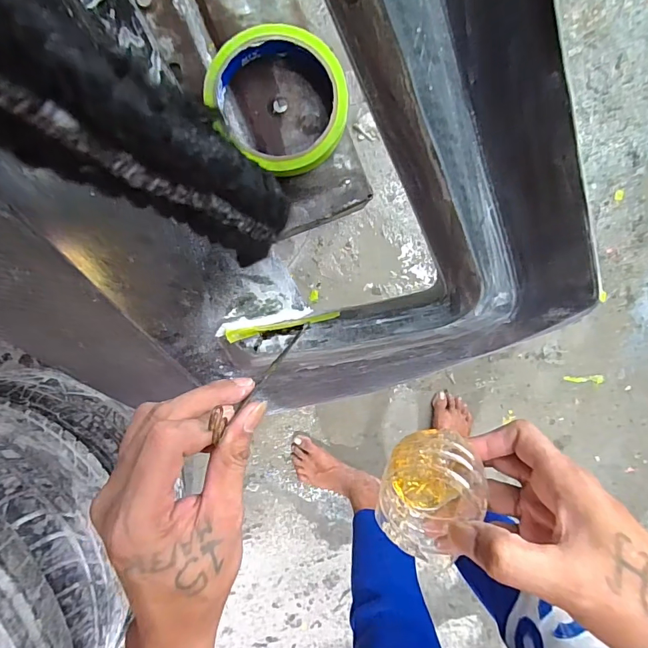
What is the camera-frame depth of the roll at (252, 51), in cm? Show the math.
Opposite edges: (276, 23), (276, 176)
Physical span across the line of sight ≈ 10.4 cm
Span in pixels = 176 - 23 = 153 px
Focal length ≈ 430 px
Distance from the camera = focal length × physical span / span in pixels = 430 × 10.4 / 153 = 29.2 cm
